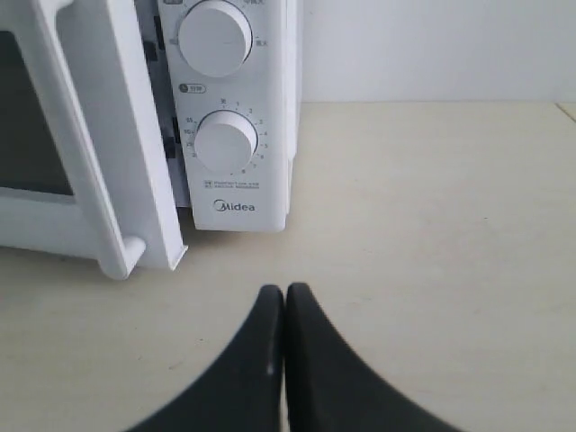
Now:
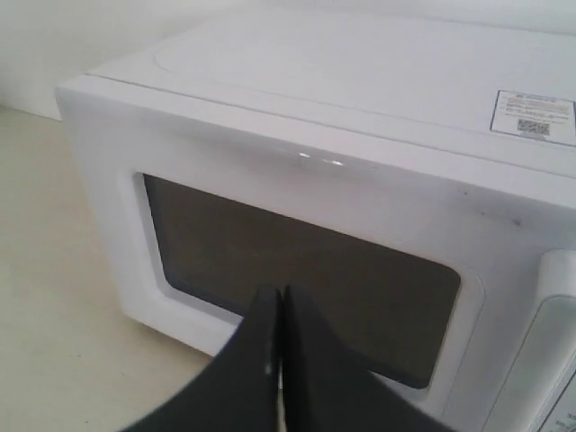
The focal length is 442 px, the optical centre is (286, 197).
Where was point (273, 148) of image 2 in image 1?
out of view
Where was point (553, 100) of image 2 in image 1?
out of view
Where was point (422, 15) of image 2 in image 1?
out of view
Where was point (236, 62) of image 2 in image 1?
out of view
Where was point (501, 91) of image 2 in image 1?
out of view
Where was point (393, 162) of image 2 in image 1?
out of view
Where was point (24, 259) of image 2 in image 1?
out of view
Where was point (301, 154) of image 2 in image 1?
out of view
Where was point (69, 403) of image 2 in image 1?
out of view
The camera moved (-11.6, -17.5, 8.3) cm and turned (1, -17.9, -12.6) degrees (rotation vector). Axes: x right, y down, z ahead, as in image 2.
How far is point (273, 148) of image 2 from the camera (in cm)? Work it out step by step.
Match in image 1: out of view, so can't triangulate
Estimated depth ≈ 24.8 cm
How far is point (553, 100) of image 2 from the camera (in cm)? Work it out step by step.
Match in image 1: out of view, so can't triangulate
Estimated depth ≈ 28.6 cm
